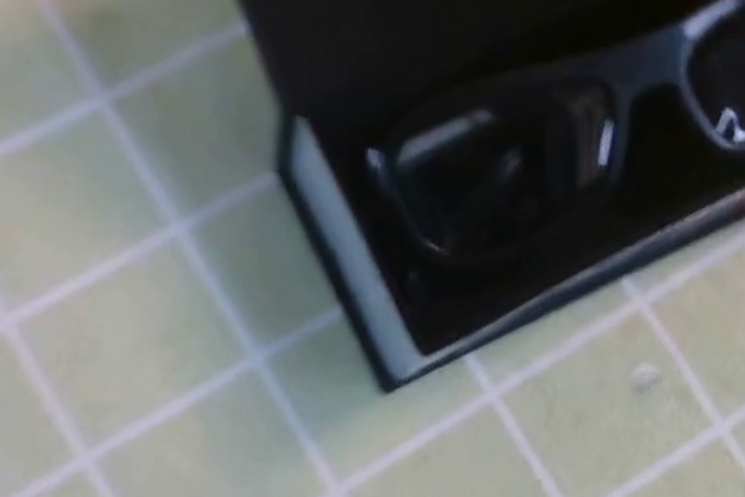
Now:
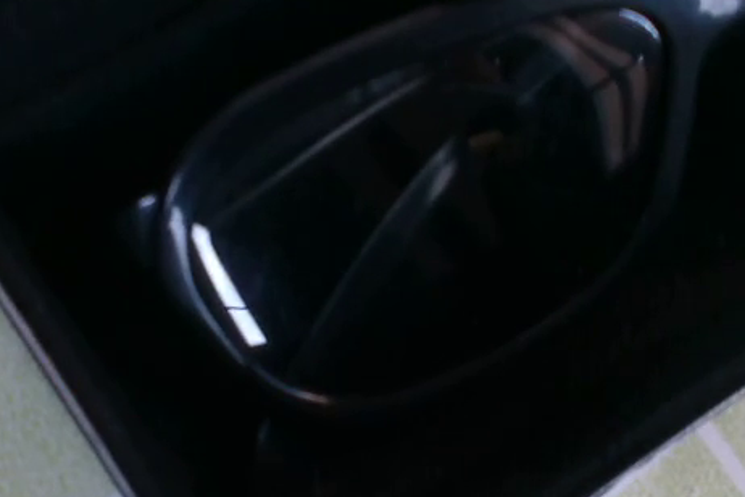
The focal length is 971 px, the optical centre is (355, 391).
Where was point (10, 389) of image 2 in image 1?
[295, 250]
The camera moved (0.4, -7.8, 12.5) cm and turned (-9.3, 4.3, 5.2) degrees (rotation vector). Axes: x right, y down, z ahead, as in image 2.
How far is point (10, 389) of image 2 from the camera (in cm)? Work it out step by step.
Same point in image 1: (295, 250)
Lens distortion: small
With the camera's turn undone = (295, 250) rotated by (9.3, -4.3, -5.2) degrees = (197, 92)
Disparity in y = 92 − 389 = -297 px
Pixels from centre = 92 − 391 = -299 px
Depth = (focal length × move down − pixels from centre × move ahead) ÷ disparity = (971 × (-7.8) − (-299) × 12.5) ÷ (-297) = (-7573.8 − (-3737.5)) ÷ (-297) = -3836.3 ÷ (-297) = 12.9 cm
